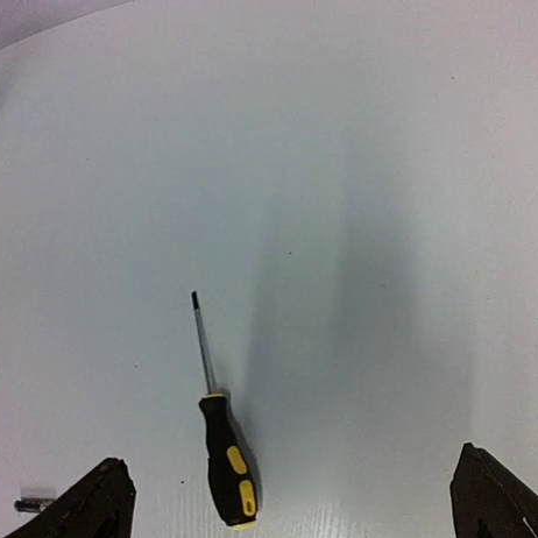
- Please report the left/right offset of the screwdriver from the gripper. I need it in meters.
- Maybe 0.035m left.
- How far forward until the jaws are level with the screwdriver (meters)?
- Around 0.078m forward.
